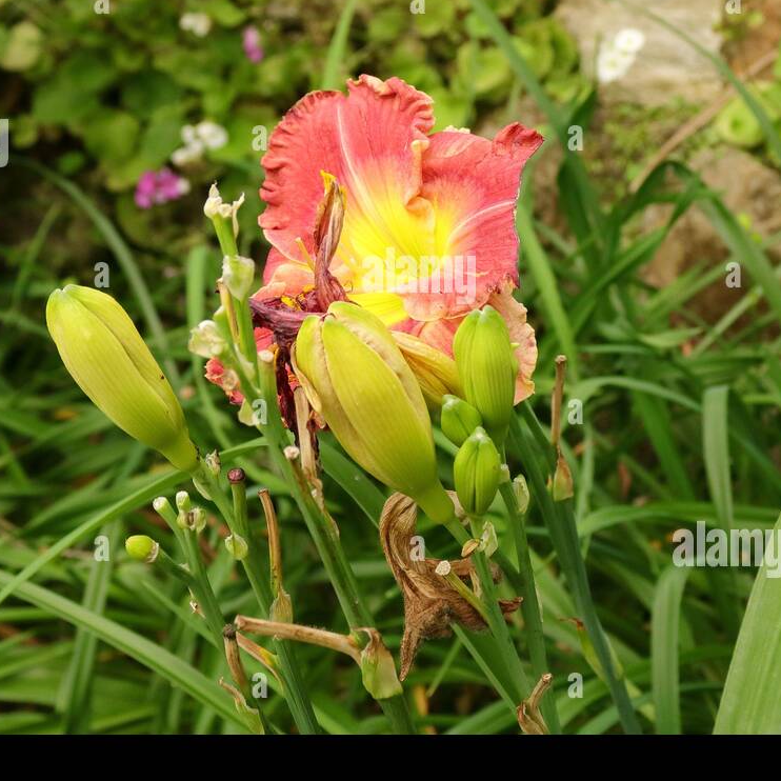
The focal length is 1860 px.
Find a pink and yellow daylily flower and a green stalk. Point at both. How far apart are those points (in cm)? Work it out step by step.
Pink and yellow daylily flower: at (392, 215), depth ≈ 60.2 cm
Green stalk: at (571, 562), depth ≈ 61.4 cm
Offset across the image ≈ 12.8 cm
Depth offset = 61.4 − 60.2 = 1.2 cm
Distance = √(offset across the image² + depth offset²) = √(12.8² + 1.2²) = 12.9 cm
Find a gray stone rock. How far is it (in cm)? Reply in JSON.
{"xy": [660, 46], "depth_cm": 172.4}
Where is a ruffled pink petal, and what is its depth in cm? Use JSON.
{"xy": [345, 154], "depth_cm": 59.1}
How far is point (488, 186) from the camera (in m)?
0.582
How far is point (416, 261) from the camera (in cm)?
60.5
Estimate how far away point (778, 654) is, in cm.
55.1
